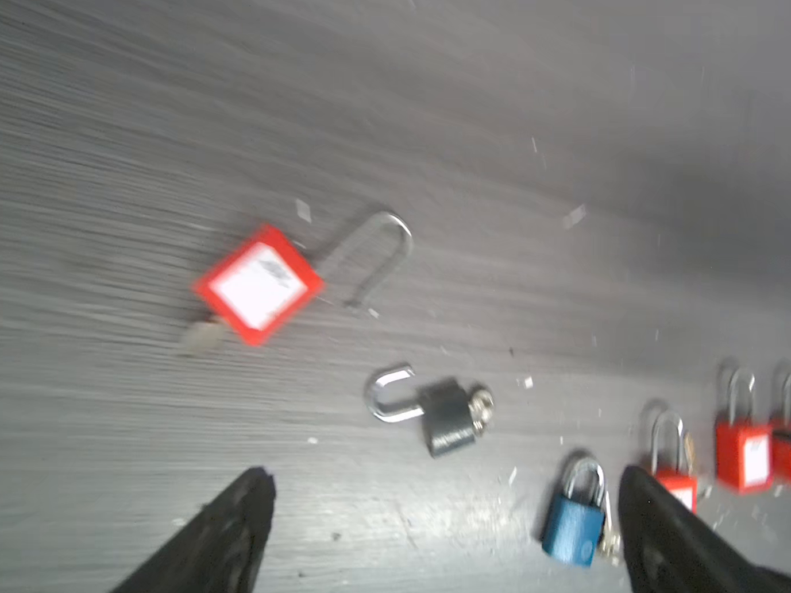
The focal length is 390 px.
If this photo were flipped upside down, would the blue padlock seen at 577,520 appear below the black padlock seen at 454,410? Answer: No
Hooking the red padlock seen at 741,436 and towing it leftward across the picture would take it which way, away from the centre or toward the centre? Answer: Toward the centre
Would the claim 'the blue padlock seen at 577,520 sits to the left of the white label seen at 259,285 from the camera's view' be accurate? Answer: No
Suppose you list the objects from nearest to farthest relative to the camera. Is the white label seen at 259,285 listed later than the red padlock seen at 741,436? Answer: No
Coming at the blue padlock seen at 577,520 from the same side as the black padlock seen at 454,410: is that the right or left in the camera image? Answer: Left
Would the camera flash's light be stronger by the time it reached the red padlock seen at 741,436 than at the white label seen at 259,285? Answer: No
